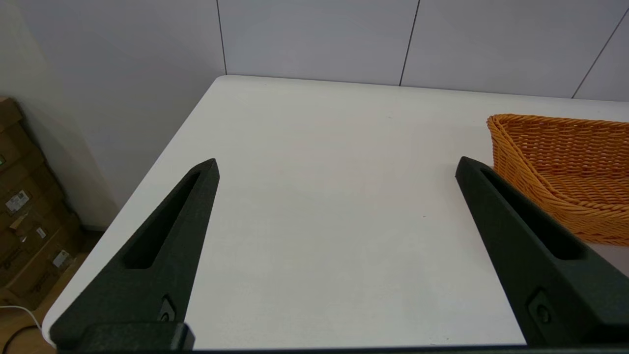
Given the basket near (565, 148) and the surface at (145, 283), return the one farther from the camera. basket near (565, 148)
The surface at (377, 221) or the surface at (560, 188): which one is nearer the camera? surface at (377, 221)
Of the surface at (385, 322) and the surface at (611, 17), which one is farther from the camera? surface at (611, 17)
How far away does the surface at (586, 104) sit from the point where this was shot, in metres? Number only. 0.630
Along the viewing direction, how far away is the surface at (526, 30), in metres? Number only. 0.551
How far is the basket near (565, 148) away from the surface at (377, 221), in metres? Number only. 0.308
